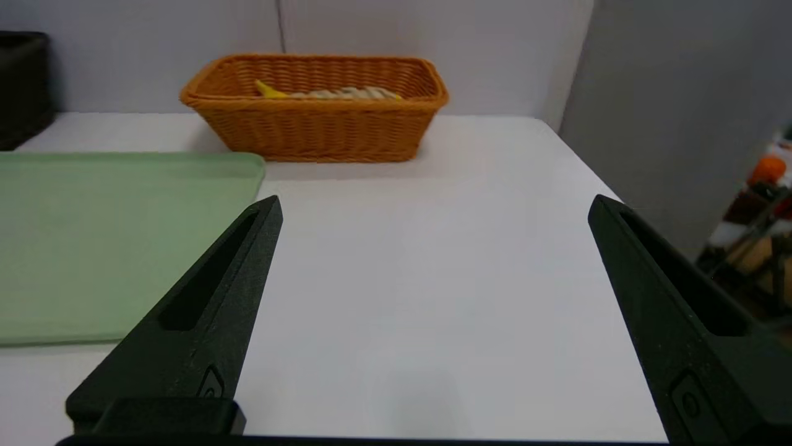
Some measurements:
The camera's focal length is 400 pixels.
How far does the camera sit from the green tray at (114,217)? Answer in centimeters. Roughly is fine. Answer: 37
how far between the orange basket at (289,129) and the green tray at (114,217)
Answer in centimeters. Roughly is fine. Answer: 19
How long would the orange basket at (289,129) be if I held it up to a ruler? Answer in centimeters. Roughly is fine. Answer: 25
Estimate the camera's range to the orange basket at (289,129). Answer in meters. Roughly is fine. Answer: 0.45
